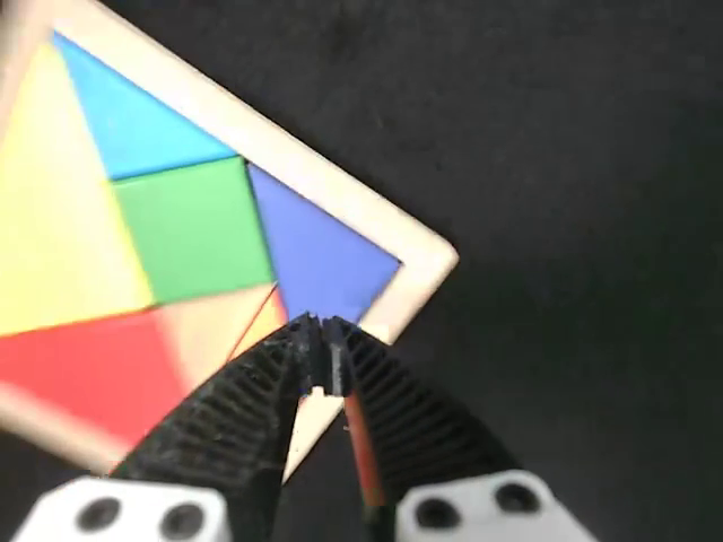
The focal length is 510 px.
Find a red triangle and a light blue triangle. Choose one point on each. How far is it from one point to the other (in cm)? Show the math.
Red triangle: at (104, 372), depth: about 15.8 cm
Light blue triangle: at (141, 136), depth: about 13.7 cm
Difference in the image plane: about 7.0 cm
Depth difference = 15.8 - 13.7 = 2.1 cm
Total distance = sqrt(difference in the image plane^2 + depth difference^2) = sqrt(7.0^2 + 2.1^2) = 7.3 cm
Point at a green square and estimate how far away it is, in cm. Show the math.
Position in the image: (192, 217)
Opposite edges: (178, 170), (210, 294)
Span in the image = sqrt((210 - 178)^2 + (294 - 170)^2) = 128 px
Actual span: about 3.6 cm
Depth = focal length * actual span / span in the image = 510 * 3.6 / 128 = 14.3 cm
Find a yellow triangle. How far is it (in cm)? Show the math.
Position in the image: (69, 260)
Opposite edges: (30, 65), (76, 320)
Span in the image = sqrt((76 - 30)^2 + (320 - 65)^2) = 259 px
Actual span: about 7.0 cm
Depth = focal length * actual span / span in the image = 510 * 7.0 / 259 = 13.8 cm
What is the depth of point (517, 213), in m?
0.149
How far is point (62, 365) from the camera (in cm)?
15.7
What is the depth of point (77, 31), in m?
0.130
